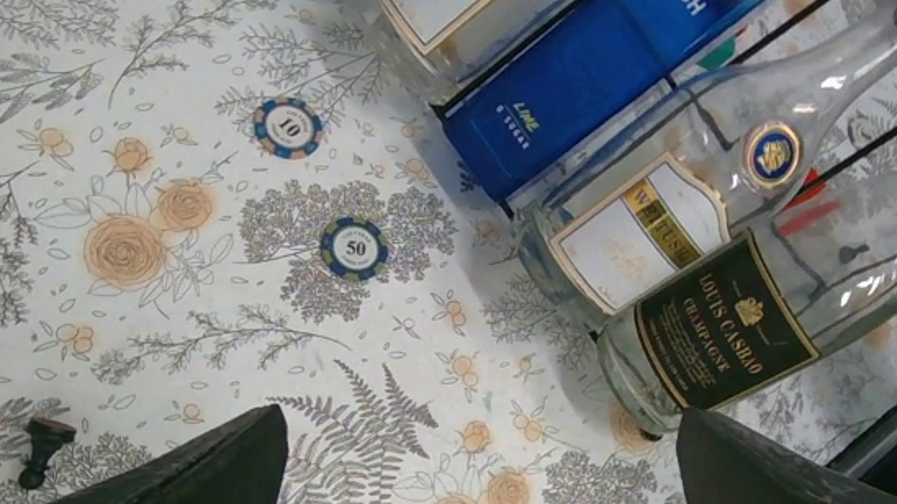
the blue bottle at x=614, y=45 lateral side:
right
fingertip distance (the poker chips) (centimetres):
29.2
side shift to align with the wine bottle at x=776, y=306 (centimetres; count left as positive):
-14.9
